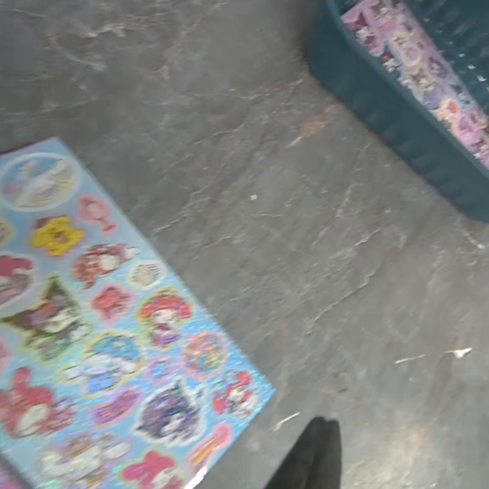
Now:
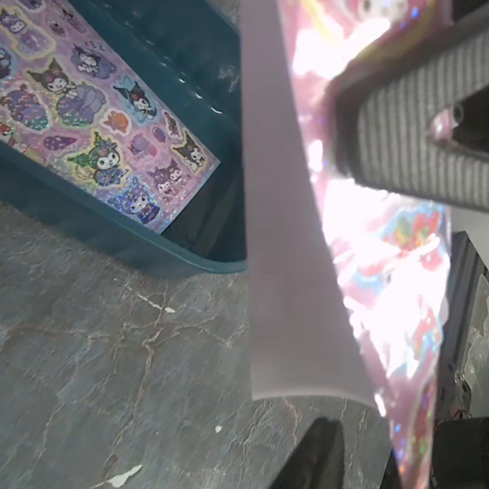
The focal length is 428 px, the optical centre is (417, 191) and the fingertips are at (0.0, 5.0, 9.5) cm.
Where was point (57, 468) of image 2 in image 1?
[429, 331]
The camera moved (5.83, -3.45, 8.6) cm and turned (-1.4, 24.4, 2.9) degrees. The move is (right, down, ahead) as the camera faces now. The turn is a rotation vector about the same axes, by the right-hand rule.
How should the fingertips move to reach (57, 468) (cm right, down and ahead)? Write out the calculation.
Match in image 1: (429, 331)
Lens distortion: small
With the camera's turn undone = (429, 331) rotated by (1.4, -24.4, -2.9) degrees = (246, 334)
Parallax in x = 246 - 57 = 189 px
Pixels from centre = 246 - 417 = -171 px
Depth = (focal length * move right - pixels from centre * move ahead) / parallax = (428 * 5.83 - (-171) * 8.6) / 189 = (2495.24 - (-1470.6)) / 189 = 3965.84 / 189 = 21.0 cm
Right of the camera ≈ -17.8 cm
Down from the camera ≈ 12.8 cm
From the fingertips = (right, down, depth) - fingertips = (-17.8, 12.8, 21.0) - (0.0, 5.0, 9.5) = (-17.8, 7.8, 11.5) cm
Between the fingers? no
